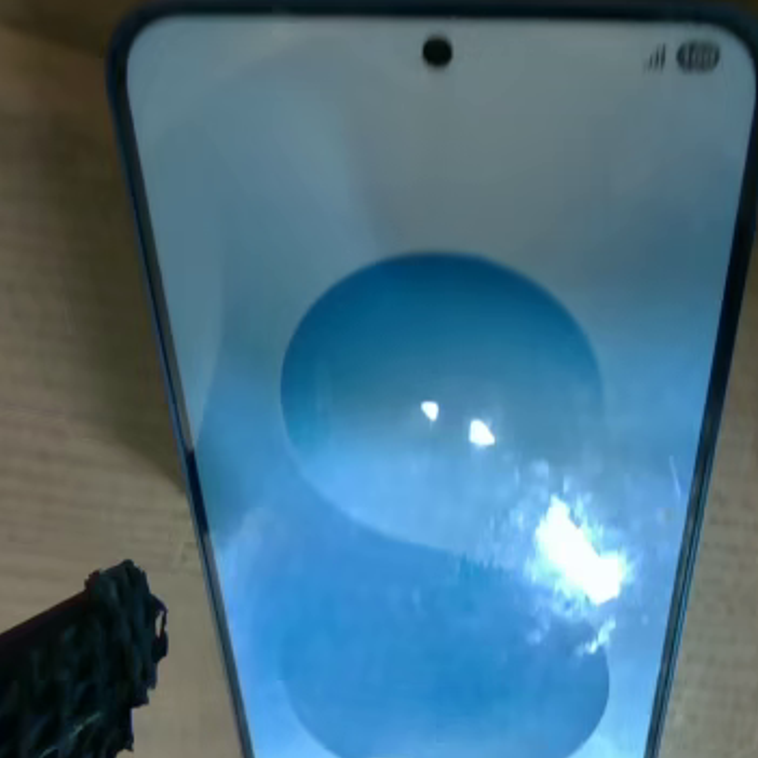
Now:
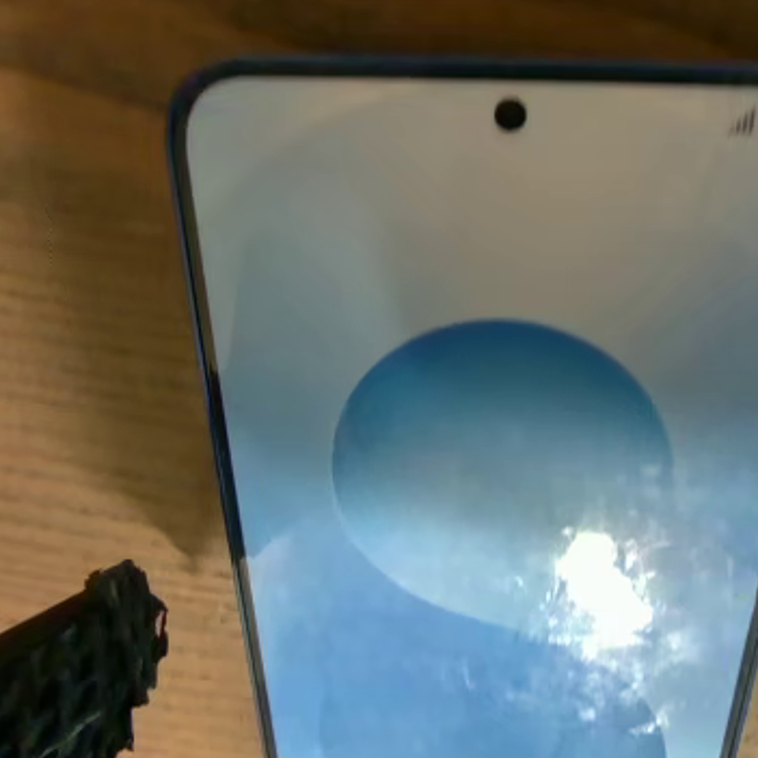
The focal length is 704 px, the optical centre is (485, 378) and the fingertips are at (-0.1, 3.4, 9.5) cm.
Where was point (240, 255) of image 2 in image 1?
[184, 195]
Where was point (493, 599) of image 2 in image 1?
[441, 527]
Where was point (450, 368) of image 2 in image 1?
[391, 300]
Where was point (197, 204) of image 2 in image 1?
[140, 143]
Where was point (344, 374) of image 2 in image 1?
[290, 309]
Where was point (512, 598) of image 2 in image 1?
[459, 525]
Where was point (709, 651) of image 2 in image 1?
[644, 569]
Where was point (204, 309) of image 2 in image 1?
[151, 252]
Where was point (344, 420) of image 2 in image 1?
[291, 353]
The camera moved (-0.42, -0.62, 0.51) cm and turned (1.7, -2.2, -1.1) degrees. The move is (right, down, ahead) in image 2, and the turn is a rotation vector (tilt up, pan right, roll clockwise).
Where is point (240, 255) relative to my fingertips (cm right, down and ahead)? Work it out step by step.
In image 1: (184, 195)
Lens distortion: small
Corrected for the turn = (184, 195) rotated by (-1.7, 2.2, 1.1) degrees = (221, 214)
Parallax in y = 214 - 255 = -41 px
Pixels from centre = 214 - 378 = -164 px
Depth = (focal length * move down - pixels from centre * move ahead) / parallax = (704 * (-0.62) - (-164) * 0.51) / (-41) = (-436.48 - (-83.64)) / (-41) = -352.84 / (-41) = 8.6 cm
Right of the camera = (x - centre x) * depth / focal length = (240 - 485) * 8.6 / 704 = -3.0 cm
Down from the camera = (y - centre y) * depth / focal length = (255 - 378) * 8.6 / 704 = -1.5 cm
From the fingertips = (right, down, depth) - fingertips = (-3.0, -1.5, 8.6) - (-0.1, 3.4, 9.5) = (-2.9, -4.9, -0.9) cm
Would the fingertips close on that exact spot? no
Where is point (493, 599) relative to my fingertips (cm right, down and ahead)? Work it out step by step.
In image 1: (441, 527)
Lens distortion: small
Corrected for the turn = (441, 527) rotated by (-1.7, 2.2, 1.1) degrees = (465, 548)
Parallax in y = 548 - 599 = -51 px
Pixels from centre = 548 - 378 = 170 px
Depth = (focal length * move down - pixels from centre * move ahead) / parallax = (704 * (-0.62) - 170 * 0.51) / (-51) = (-436.48 - 86.7) / (-51) = -523.18 / (-51) = 10.3 cm
Right of the camera = (x - centre x) * depth / focal length = (493 - 485) * 10.3 / 704 = 0.1 cm
Down from the camera = (y - centre y) * depth / focal length = (599 - 378) * 10.3 / 704 = 3.2 cm
From the fingertips = (right, down, depth) - fingertips = (0.1, 3.2, 10.3) - (-0.1, 3.4, 9.5) = (0.2, -0.2, 0.8) cm
Would the fingertips close on that exact spot? maybe
